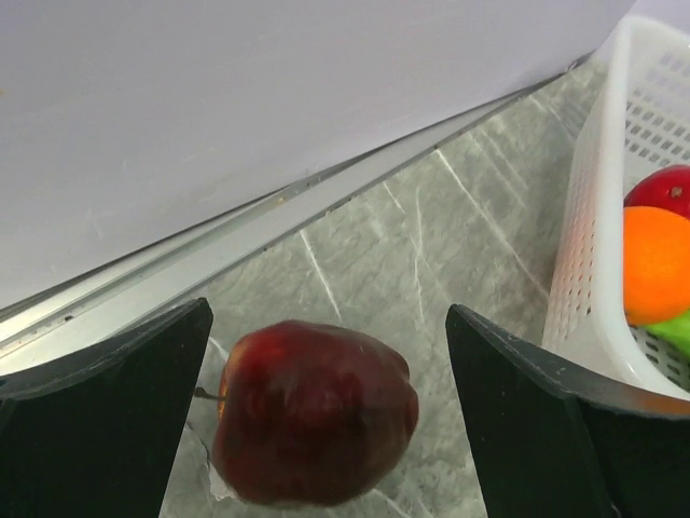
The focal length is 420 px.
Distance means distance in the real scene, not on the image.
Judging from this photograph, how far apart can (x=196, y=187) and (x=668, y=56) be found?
15.20 inches

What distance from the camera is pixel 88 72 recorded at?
15.4cm

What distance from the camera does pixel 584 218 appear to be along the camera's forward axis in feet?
0.791

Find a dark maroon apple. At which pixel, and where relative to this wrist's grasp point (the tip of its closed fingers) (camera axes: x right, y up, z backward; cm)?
[312,416], offset (-0.5, -3.7, 0.0)

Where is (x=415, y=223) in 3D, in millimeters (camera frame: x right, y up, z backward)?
(52, 27, -307)

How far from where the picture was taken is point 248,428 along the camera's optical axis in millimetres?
152

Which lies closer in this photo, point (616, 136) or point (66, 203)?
point (66, 203)

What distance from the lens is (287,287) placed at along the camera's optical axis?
256 mm

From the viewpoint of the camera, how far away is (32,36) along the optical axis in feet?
0.434

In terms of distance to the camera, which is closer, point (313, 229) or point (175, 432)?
point (175, 432)

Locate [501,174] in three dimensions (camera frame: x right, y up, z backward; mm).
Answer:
(135, 75, -359)

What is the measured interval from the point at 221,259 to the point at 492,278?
184 millimetres

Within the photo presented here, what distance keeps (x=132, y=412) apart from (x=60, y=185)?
0.442ft

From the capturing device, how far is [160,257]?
0.257 m

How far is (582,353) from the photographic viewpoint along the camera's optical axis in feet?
0.637

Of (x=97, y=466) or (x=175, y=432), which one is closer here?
(x=97, y=466)

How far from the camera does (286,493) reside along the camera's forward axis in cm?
15.4

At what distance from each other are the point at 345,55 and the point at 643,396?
0.745ft

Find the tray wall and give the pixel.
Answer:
(588, 216)
